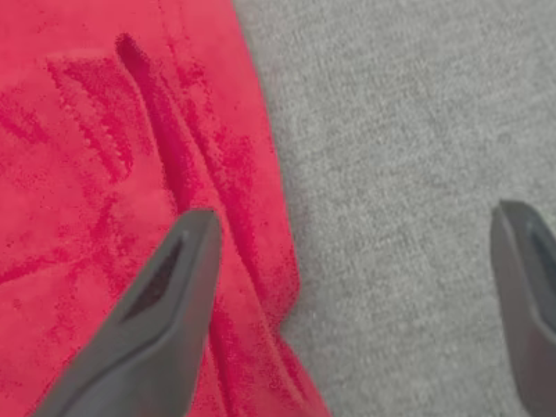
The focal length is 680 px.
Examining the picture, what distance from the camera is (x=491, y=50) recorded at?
0.14 m

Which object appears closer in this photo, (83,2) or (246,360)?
(246,360)

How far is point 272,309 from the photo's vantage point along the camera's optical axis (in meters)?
0.13

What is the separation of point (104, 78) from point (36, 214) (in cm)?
3.2

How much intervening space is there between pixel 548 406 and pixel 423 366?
0.04m

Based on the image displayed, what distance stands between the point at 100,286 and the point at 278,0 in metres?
0.08

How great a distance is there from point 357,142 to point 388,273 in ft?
0.10

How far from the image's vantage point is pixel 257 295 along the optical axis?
12.7 centimetres

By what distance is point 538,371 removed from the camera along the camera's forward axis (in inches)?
3.32

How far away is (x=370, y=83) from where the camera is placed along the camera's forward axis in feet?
0.49

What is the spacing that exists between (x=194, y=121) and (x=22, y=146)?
3.6 centimetres

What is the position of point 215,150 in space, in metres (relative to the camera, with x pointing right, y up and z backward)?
(-0.013, 0.013, -0.149)

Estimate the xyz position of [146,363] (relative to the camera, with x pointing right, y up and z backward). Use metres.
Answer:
(-0.016, -0.018, -0.084)

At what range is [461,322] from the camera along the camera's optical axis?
12.0 cm

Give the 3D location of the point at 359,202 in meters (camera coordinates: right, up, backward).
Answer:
(0.016, 0.001, -0.137)

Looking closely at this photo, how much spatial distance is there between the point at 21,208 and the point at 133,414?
7.8cm

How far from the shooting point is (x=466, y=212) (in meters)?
0.13

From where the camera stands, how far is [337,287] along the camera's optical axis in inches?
5.15

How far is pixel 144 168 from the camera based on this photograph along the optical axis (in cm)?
14.1
